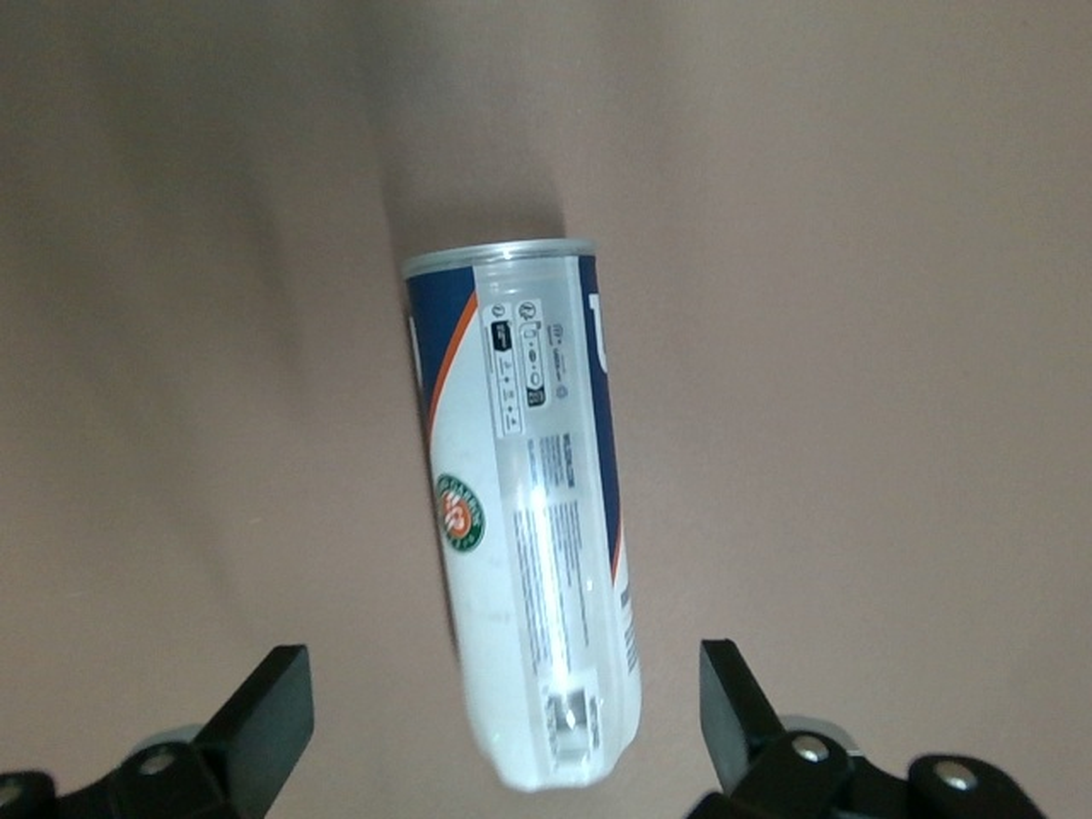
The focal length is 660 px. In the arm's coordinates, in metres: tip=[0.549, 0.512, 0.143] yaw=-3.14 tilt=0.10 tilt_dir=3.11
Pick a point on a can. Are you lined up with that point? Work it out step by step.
Can: at (526, 531)
Going straight down, the gripper lands at: (495, 543)
Error right in the picture ≈ 0.012 m
Error up in the picture ≈ 0.005 m
Picture right, in the arm's axes = (cos(yaw), sin(yaw)) = (cos(-3.14), sin(-3.14)) = (-1.000, -0.002)
Picture up, in the arm's axes = (-sin(yaw), cos(yaw)) = (0.002, -1.000)
Move = error right × picture right + error up × picture up = 0.012 × (-1.000, -0.002) + 0.005 × (0.002, -1.000) = (-0.012, -0.005) m
Target = tip + move = (0.549, 0.512) + (-0.012, -0.005) = (0.537, 0.507) m
Distance to move = √((-0.012)² + (-0.005)²) = 0.013 m
Lined up (within 0.02 m)? 0.013 < 0.02, so yes
